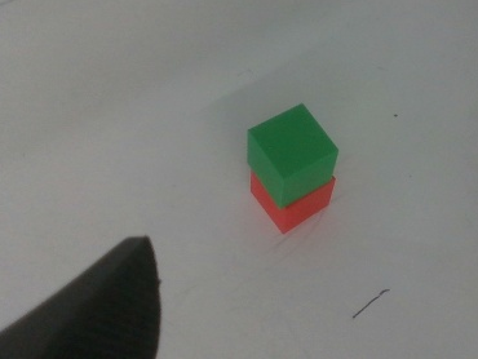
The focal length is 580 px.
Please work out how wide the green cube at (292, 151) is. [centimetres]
6.4
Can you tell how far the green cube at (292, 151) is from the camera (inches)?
17.2
